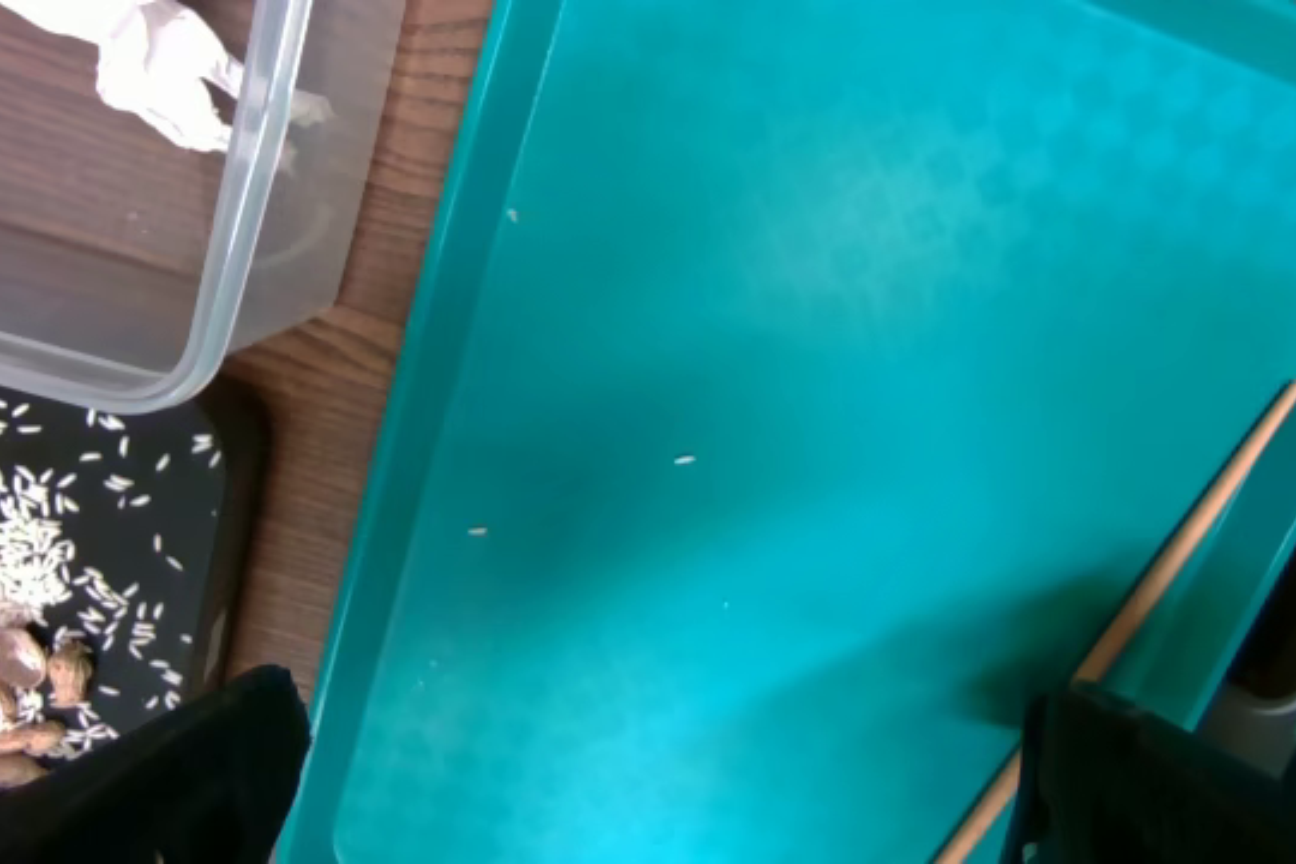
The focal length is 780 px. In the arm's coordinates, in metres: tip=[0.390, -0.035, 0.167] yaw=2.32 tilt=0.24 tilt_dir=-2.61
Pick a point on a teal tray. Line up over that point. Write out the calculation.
Teal tray: at (922, 255)
Spot straight below the gripper: (646, 425)
Gap right in the picture ~ 0.089 m
Gap up in the picture ~ 0.056 m
Picture right, in the arm's axes = (cos(yaw), sin(yaw)) = (cos(2.32), sin(2.32)) = (-0.681, 0.732)
Picture up, in the arm's axes = (-sin(yaw), cos(yaw)) = (-0.732, -0.681)
Move = gap right * picture right + gap up * picture up = 0.089 * (-0.681, 0.732) + 0.056 * (-0.732, -0.681) = (-0.102, 0.027) m
Target = tip + move = (0.390, -0.035) + (-0.102, 0.027) = (0.288, -0.008) m
Length of the move = sqrt((-0.102)**2 + 0.027**2) = 0.106 m
Lined up to begin with (within 0.02 m)? 0.106 >= 0.02, so no
